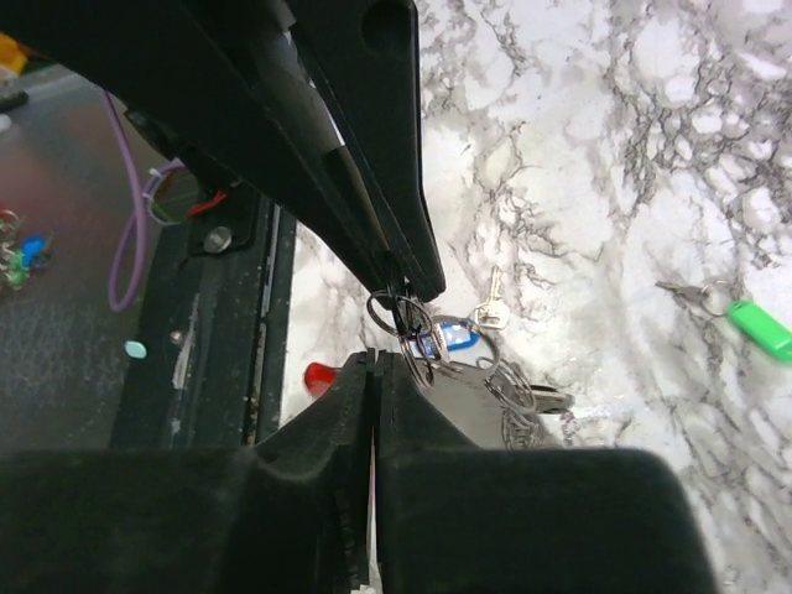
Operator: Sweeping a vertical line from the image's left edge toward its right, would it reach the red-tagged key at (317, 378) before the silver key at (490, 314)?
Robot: Yes.
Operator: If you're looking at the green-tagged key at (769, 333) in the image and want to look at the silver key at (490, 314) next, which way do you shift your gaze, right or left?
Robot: Left.
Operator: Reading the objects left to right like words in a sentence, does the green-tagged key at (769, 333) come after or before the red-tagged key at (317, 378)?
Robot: After.
